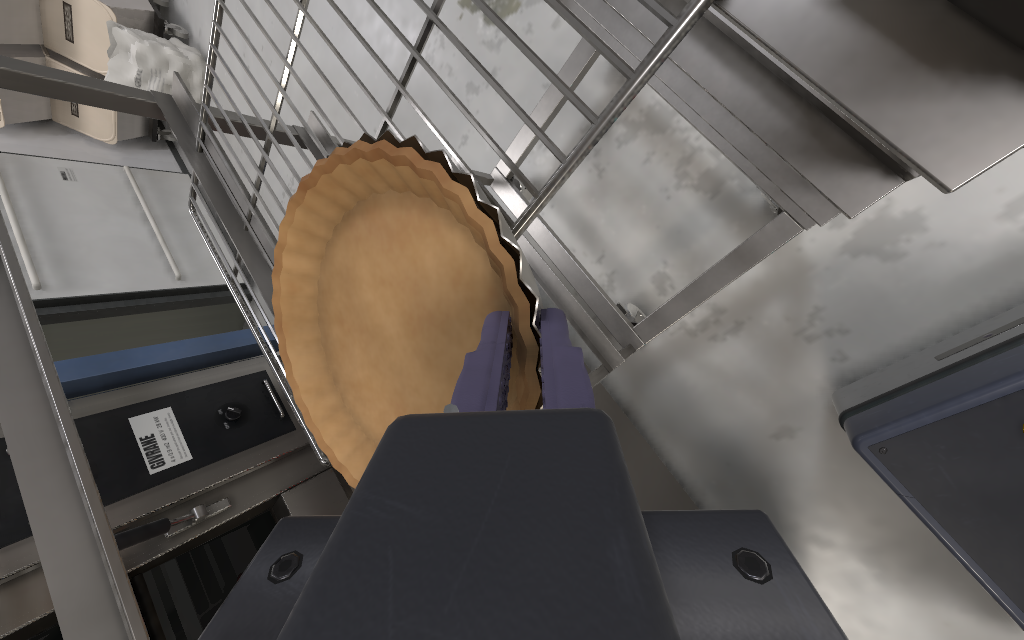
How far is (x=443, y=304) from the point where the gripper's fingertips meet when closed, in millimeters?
52

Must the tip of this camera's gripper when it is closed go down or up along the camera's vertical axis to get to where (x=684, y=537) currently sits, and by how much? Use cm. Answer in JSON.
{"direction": "down", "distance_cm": 3.0}

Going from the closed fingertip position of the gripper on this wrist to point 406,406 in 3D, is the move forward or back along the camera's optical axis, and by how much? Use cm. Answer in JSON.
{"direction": "forward", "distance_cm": 5.8}

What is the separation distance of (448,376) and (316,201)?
127 mm

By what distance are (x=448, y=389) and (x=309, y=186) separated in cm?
13.7

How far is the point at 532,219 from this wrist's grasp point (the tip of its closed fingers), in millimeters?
65

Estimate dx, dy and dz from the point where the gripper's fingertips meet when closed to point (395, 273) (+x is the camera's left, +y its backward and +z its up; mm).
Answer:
(74, -40, 30)

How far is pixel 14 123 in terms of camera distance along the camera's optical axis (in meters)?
2.106

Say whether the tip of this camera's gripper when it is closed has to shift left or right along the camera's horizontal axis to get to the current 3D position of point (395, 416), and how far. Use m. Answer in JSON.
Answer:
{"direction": "left", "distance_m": 0.082}

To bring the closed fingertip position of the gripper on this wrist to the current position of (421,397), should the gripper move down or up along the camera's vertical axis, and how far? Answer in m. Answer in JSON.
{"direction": "down", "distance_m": 0.044}

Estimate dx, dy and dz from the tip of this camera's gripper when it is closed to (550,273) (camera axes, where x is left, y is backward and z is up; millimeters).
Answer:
(-76, -609, 102)

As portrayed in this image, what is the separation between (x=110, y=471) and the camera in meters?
0.677

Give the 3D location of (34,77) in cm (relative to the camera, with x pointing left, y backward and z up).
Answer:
(49.7, -37.8, 25.2)

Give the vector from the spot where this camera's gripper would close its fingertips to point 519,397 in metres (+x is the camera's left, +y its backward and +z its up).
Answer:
(0.003, 0.006, -0.032)

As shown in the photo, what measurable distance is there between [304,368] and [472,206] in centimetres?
18.5

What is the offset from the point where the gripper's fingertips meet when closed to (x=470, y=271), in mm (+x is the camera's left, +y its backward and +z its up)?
(27, -13, 27)

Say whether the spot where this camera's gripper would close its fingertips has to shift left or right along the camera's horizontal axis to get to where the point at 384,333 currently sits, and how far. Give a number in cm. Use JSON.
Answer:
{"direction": "left", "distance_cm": 8.5}

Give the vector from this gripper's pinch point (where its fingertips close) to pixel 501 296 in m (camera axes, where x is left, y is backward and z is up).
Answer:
(0.012, -0.007, 0.014)

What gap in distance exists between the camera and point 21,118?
2119mm

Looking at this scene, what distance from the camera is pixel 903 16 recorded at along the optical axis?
0.116m
